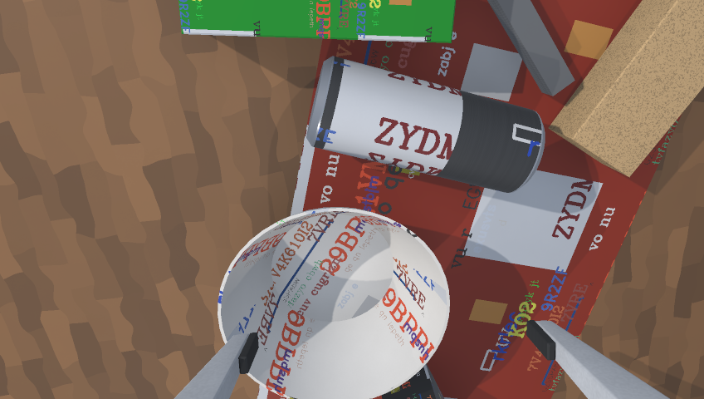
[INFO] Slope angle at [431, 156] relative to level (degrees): 25
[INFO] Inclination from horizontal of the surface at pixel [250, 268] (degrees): 65
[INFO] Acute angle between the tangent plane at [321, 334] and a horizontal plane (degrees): 63
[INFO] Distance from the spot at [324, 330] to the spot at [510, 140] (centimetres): 18.9
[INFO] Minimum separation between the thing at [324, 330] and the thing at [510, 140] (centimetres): 3.0
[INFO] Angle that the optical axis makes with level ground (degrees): 69
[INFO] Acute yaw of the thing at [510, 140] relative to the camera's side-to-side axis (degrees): 15
